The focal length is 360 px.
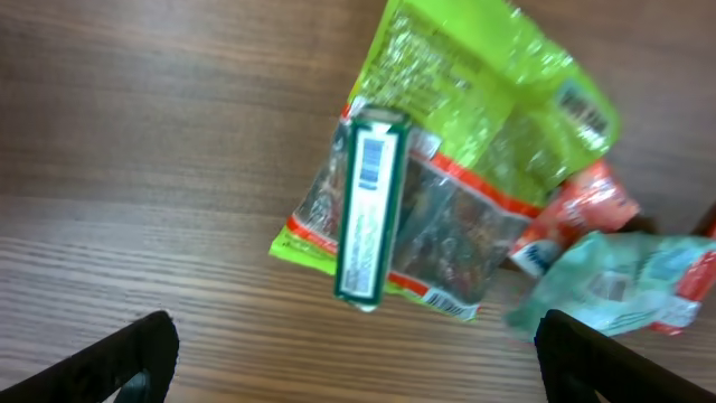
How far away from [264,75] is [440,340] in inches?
8.51

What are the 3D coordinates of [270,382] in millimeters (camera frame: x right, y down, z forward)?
(-68, 136, 273)

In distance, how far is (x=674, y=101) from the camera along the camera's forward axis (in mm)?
217

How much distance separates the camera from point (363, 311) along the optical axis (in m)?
0.256

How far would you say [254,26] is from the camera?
193 mm

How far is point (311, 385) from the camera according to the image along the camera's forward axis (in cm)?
27.6

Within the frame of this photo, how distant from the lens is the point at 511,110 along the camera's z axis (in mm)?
181

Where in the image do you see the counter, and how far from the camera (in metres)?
(133,168), 0.214 metres

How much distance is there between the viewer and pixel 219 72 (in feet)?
0.652

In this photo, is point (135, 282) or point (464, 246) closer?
point (464, 246)

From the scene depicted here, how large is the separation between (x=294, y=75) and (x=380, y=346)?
0.639 ft

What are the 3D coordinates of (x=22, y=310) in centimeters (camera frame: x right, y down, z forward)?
(-22.7, 7.3, 24.2)

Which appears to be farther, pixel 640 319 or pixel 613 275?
pixel 640 319

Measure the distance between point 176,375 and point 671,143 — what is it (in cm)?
37.3

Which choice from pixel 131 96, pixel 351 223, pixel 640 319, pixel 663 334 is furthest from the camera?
pixel 663 334

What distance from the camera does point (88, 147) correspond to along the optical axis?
0.684 feet

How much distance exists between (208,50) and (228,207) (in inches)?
3.55

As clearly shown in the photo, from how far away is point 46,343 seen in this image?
0.826ft
